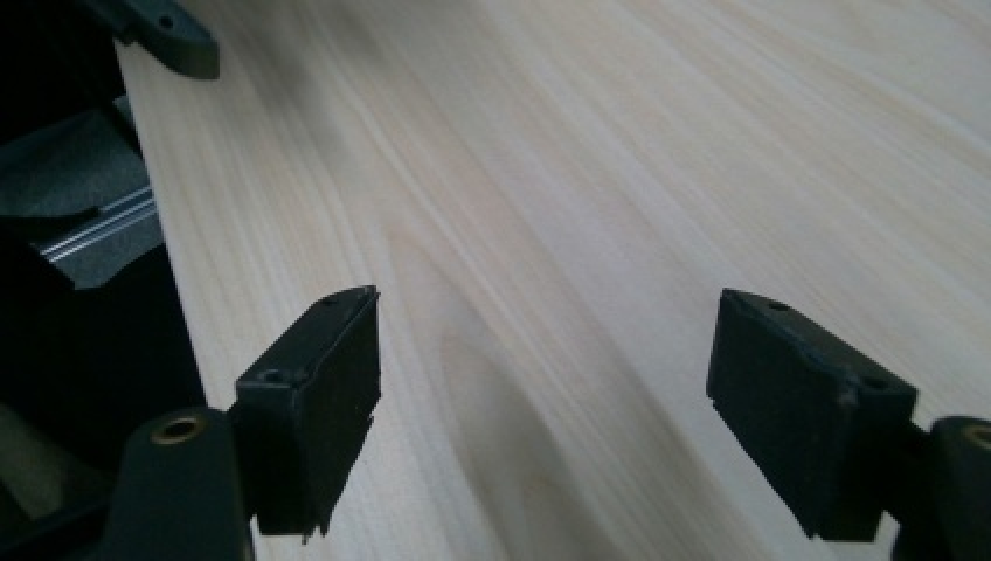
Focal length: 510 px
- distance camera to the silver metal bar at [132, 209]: 105.2 cm
